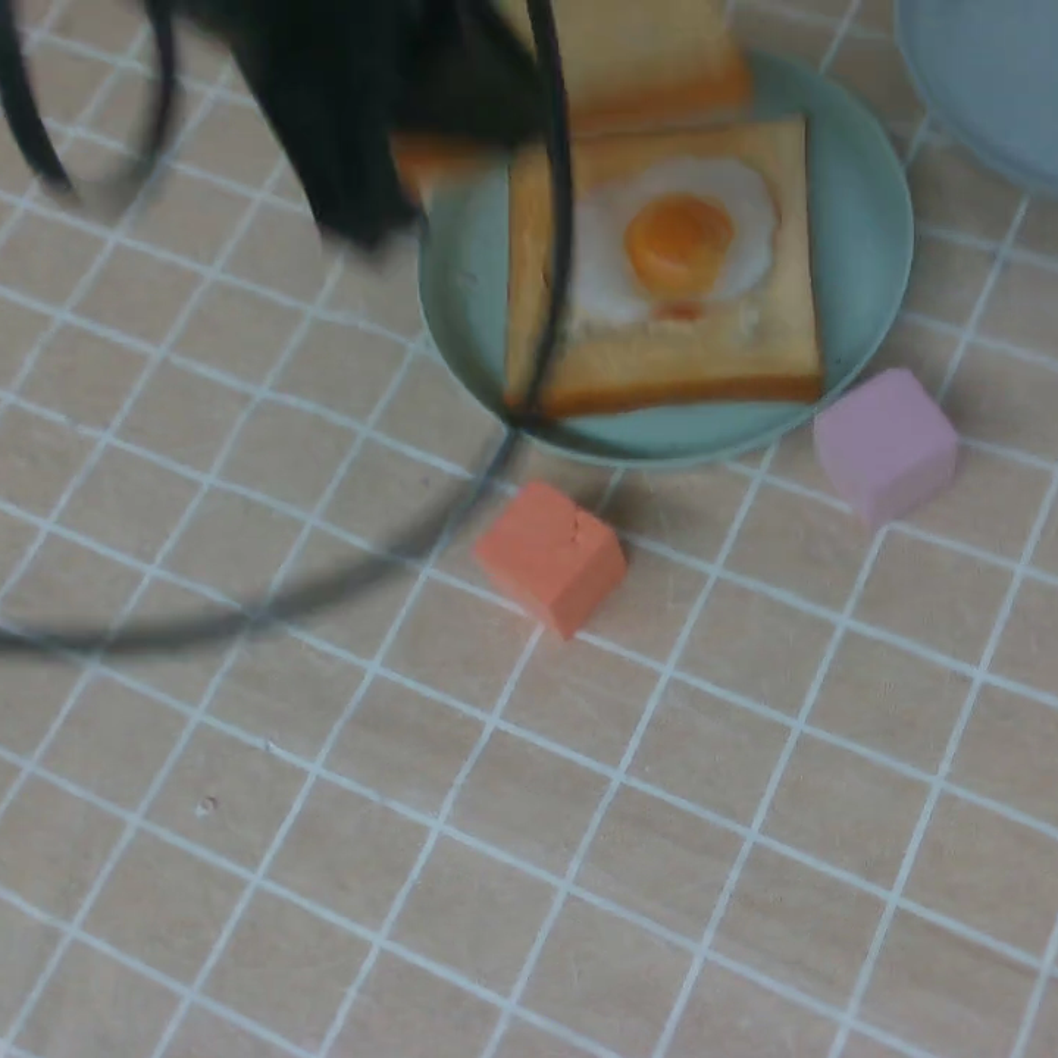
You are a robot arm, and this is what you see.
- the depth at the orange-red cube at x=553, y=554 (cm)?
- Depth: 43.7cm.
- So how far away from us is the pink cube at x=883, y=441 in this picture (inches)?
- Approximately 17.3in.
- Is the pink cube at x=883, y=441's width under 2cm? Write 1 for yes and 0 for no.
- 0
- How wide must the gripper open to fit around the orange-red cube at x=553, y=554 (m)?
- Somewhere near 0.046m.
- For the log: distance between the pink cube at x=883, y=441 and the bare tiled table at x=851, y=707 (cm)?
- Around 8.9cm.
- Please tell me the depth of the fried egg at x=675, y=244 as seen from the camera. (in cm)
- The fried egg at x=675, y=244 sits about 48.6cm away.
